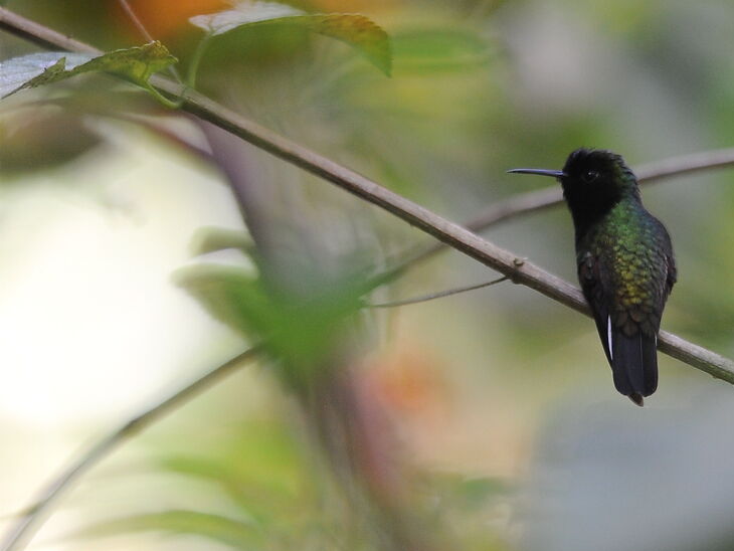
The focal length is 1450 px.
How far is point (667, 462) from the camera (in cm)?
35.4
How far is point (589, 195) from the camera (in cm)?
39.5
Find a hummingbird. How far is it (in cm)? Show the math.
Pixel: (618, 263)
Edges: (592, 150), (650, 395)
Apparent size = sqrt((650 - 592)^2 + (395 - 150)^2) = 252 px
True size: about 6.4 cm
Depth = focal length * true size / apparent size = 1450 * 6.4 / 252 = 36.8 cm
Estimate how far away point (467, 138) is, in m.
0.483
